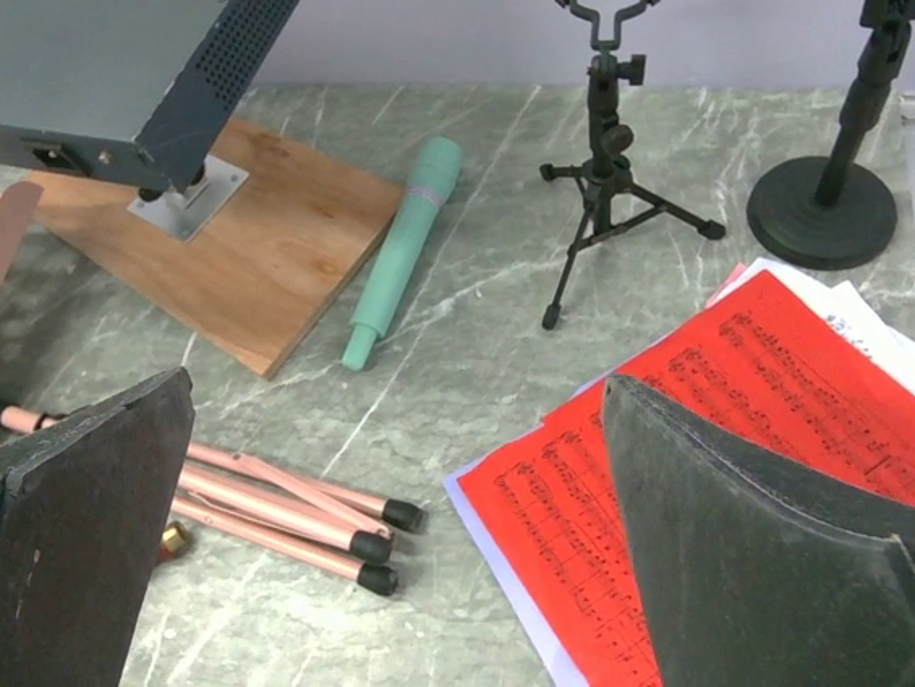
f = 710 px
For the dark grey box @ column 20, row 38, what's the left/right correction for the gripper in mm? Just the number. Use signs: + is right.
Answer: -223
How far past the fingertips, in the pointing direction, is the dark grey box in mm? Just the number.
Answer: 283
